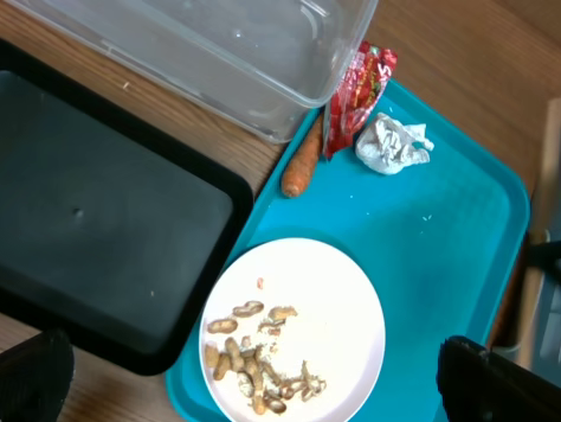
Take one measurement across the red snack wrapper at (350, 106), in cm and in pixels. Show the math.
Physical size ~ 12.8 cm
Edges: (324, 154), (381, 50)
Size in pixels = sqrt((381 - 324)**2 + (154 - 50)**2) = 119 px
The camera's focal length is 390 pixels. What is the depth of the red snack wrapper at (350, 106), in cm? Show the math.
Distance = focal length * physical size / size in pixels = 390 * 12.8 / 119 = 41.9 cm
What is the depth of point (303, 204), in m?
0.402
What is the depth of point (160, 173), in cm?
36.4
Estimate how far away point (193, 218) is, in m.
0.367
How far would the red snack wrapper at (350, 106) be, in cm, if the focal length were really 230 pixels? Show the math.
Distance = focal length * physical size / size in pixels = 230 * 12.8 / 119 = 24.7 cm
